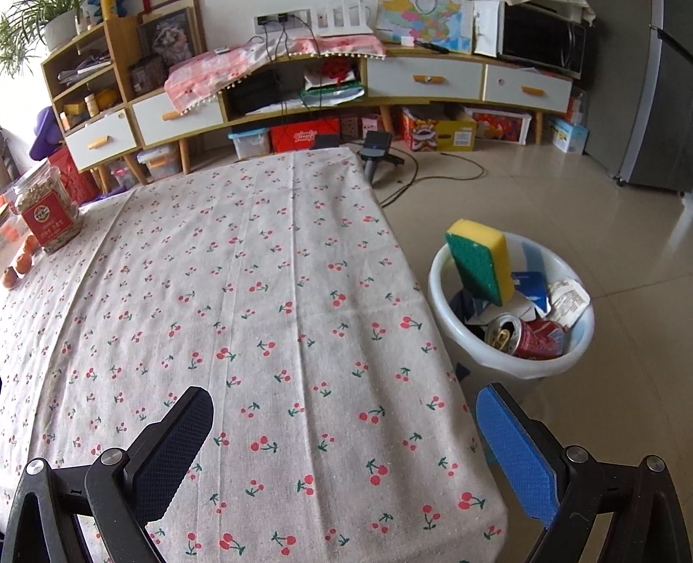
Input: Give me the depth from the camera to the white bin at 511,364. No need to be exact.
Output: 0.23 m
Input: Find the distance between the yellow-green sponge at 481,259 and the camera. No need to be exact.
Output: 0.29 m
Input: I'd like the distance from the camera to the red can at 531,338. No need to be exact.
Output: 0.26 m
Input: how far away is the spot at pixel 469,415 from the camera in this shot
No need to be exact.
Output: 0.21 m
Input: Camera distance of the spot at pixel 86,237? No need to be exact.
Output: 0.39 m
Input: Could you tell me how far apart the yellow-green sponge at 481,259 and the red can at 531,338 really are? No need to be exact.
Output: 0.09 m
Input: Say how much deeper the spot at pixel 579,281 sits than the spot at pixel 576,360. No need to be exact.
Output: 0.06 m
